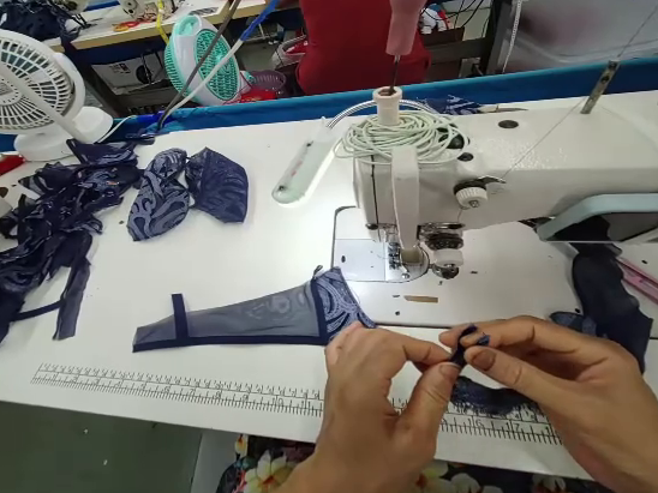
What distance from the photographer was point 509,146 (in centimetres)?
22.3

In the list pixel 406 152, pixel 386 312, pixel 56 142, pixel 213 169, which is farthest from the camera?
pixel 56 142

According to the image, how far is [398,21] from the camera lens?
166 mm

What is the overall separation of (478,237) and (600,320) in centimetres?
13.2

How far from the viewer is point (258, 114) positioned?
70.3 centimetres

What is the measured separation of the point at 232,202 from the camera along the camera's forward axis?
0.491m

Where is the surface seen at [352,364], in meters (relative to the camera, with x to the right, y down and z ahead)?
(0.013, 0.097, 0.269)

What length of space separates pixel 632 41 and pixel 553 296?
1562 mm

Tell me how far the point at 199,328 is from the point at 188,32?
3.424 ft

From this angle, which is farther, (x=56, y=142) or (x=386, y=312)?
(x=56, y=142)

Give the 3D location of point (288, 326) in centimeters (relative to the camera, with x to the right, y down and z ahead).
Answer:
(-4.2, 10.1, 39.5)

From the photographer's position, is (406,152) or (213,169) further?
(213,169)

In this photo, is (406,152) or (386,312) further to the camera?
(386,312)

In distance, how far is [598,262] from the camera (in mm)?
398

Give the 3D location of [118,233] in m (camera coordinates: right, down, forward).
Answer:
(-0.291, -0.022, 0.498)

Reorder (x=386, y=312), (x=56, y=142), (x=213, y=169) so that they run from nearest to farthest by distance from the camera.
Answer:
(x=386, y=312) < (x=213, y=169) < (x=56, y=142)

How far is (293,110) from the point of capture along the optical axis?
2.271ft

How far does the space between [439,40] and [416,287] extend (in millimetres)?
1932

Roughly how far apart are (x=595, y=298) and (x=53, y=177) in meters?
0.696

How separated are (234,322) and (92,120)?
60.9 cm

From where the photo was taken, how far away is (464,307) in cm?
38.8

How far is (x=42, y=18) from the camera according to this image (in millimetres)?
1186

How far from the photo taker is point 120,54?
128.2 centimetres
